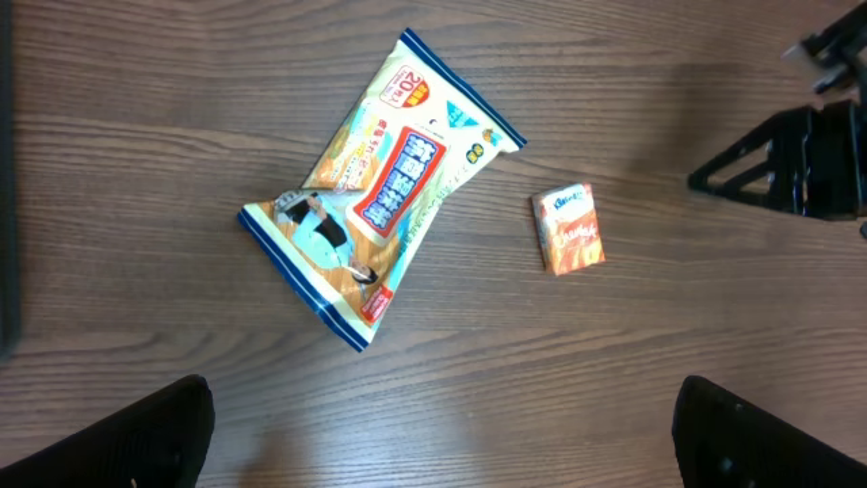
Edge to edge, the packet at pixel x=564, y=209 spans 56 millimeters.
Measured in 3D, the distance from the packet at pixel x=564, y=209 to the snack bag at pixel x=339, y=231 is 208 millimeters.
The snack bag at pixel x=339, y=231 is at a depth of 328 millimeters.
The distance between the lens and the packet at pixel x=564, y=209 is 408 millimeters.
